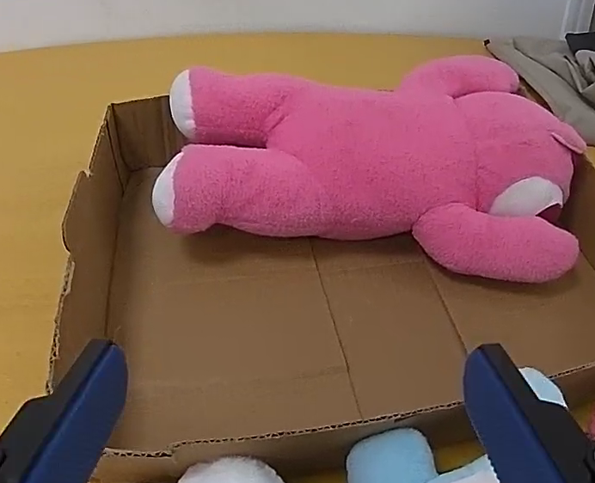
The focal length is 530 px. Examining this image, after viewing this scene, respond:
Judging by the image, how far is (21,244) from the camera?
44.2 cm

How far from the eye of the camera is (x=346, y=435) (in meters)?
0.248

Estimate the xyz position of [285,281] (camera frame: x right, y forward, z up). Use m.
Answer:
(-0.010, 0.411, -0.031)

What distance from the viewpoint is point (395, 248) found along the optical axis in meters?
0.448

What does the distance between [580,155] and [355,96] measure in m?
0.222

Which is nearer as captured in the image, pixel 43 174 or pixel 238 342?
pixel 238 342

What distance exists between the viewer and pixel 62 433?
8.3 cm

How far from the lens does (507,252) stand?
0.390 m

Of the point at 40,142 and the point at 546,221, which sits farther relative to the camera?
the point at 40,142

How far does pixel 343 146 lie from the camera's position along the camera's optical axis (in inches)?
16.03

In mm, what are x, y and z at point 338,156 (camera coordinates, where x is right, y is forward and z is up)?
(32, 404, 65)

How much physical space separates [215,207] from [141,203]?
0.397ft

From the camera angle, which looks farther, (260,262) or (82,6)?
(82,6)

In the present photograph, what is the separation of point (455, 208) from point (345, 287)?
0.353 feet

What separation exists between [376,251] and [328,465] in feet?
0.671

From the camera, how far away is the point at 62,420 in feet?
0.279

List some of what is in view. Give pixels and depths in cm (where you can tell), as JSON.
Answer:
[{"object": "shallow cardboard box", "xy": [377, 406]}, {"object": "pink bear", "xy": [360, 167], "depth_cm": 40.2}]

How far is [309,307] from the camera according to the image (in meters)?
0.393
